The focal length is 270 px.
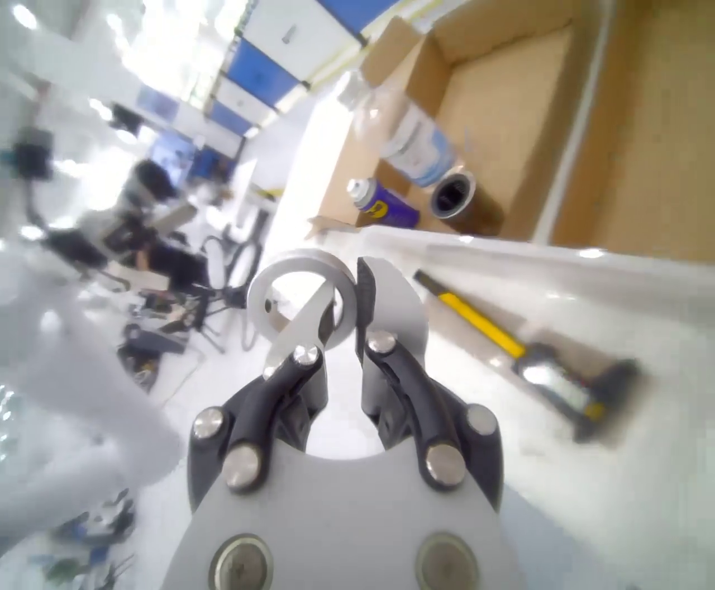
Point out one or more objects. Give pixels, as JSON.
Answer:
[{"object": "flat metal ring", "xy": [303, 261]}]

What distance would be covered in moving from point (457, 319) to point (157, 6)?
504.2 cm

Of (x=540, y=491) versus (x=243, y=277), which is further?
(x=243, y=277)

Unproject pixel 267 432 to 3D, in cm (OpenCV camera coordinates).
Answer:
(-2.0, 3.7, 6.6)

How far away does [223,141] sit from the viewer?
412.3cm

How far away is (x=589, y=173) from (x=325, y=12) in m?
3.653

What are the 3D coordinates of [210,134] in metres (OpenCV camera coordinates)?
(-2.124, -2.313, 4.020)

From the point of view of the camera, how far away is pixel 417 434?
64 millimetres

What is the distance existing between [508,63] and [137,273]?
0.515 metres

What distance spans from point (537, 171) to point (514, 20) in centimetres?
22.6

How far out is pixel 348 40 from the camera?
288.6cm

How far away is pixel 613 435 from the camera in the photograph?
0.180 meters

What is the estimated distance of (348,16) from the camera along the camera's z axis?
2.511m

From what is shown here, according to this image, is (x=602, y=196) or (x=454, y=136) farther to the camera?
(x=454, y=136)

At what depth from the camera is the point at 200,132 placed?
3.954 m

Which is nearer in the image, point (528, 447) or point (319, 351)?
point (319, 351)

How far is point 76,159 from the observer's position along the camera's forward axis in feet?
11.140

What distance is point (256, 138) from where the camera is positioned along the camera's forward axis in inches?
185.98
